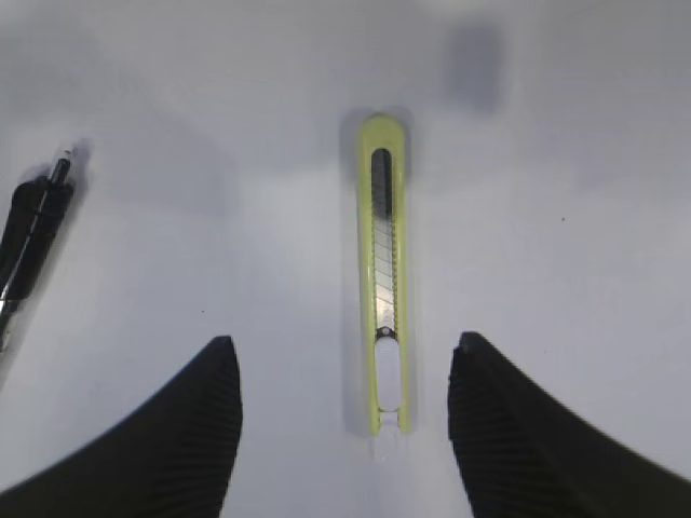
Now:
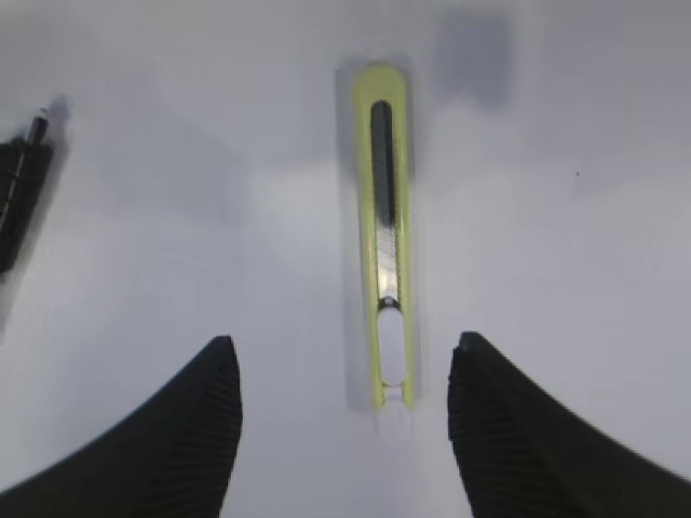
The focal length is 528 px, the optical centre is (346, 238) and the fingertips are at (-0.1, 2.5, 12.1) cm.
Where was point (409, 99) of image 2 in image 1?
[408, 146]
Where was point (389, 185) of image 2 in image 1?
[388, 223]
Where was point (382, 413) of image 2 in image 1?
[378, 437]
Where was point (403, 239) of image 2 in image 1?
[400, 271]
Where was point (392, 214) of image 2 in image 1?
[390, 250]
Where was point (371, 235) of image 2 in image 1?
[370, 270]
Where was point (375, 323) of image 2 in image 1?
[372, 350]
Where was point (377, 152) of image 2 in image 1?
[377, 192]
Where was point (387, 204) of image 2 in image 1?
[385, 241]
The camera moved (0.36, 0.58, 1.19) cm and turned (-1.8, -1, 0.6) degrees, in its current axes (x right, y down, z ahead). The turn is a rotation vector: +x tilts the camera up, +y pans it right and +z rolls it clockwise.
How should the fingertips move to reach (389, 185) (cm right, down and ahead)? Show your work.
Same point in image 1: (388, 223)
Lens distortion: small
With the camera's turn undone = (388, 223) rotated by (1.8, 1, -0.6) degrees = (397, 206)
Parallax in y = 206 - 185 = 21 px
Pixels from centre = 206 - 238 = -32 px
Depth = (focal length · move down - pixels from centre · move ahead) / parallax = (528 · 0.58 - (-32) · 1.19) / 21 = (306.24 - (-38.08)) / 21 = 344.32 / 21 = 16.4 cm
Right of the camera = (x - centre x) · depth / focal length = (389 - 346) · 16.4 / 528 = 1.3 cm
Down from the camera = (y - centre y) · depth / focal length = (185 - 238) · 16.4 / 528 = -1.6 cm
From the fingertips = (right, down, depth) - fingertips = (1.3, -1.6, 16.4) - (-0.1, 2.5, 12.1) = (1.4, -4.1, 4.3) cm
Between the fingers? no
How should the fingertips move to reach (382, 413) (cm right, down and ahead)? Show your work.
Same point in image 1: (378, 437)
Lens distortion: small
With the camera's turn undone = (378, 437) rotated by (1.8, 1, -0.6) degrees = (389, 418)
Parallax in x = 389 - 382 = 7 px, too small to triangulate
Estimated depth ≈ 19.0 cm
Right of the camera = (x - centre x) · depth / focal length = (382 - 346) · 19.0 / 528 = 1.3 cm
Down from the camera = (y - centre y) · depth / focal length = (413 - 238) · 19.0 / 528 = 6.3 cm
From the fingertips = (right, down, depth) - fingertips = (1.3, 6.3, 19.0) - (-0.1, 2.5, 12.1) = (1.4, 3.8, 6.9) cm
Between the fingers? no
